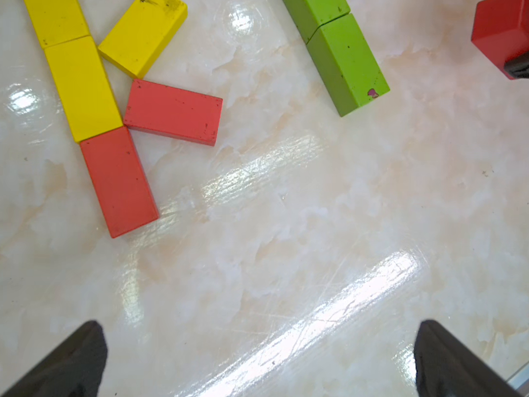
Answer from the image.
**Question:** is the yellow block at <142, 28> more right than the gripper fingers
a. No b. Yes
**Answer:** a

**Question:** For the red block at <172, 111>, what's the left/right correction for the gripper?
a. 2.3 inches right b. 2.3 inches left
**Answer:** b

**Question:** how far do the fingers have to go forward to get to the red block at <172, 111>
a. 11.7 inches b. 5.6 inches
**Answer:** b

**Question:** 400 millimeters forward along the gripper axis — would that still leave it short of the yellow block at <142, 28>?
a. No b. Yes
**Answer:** a

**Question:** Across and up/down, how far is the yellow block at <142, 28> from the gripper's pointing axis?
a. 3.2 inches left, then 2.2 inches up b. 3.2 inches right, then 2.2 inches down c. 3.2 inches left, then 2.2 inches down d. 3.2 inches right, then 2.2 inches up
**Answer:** a

